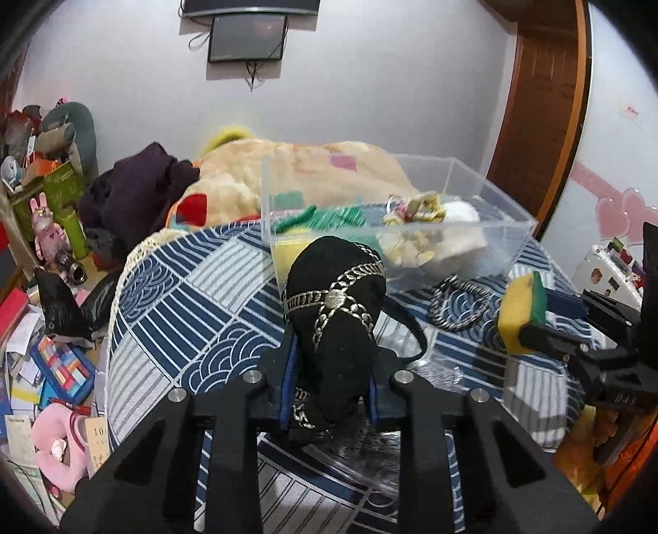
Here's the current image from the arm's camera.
The surface at x=402, y=137 lies at roughly 159.9cm from the camera.
The surface at x=137, y=129 is at a depth of 97.9cm.
The surface at x=456, y=240 is more remote from the camera than the surface at x=529, y=337 by 7.1cm.
Seen from the camera, of the surface at x=455, y=139 and the surface at x=171, y=385 the further one is the surface at x=455, y=139.
The surface at x=406, y=55 appears at a camera distance of 117.6cm.
The estimated distance from the surface at x=529, y=337 to the surface at x=455, y=139 is 214.1cm.
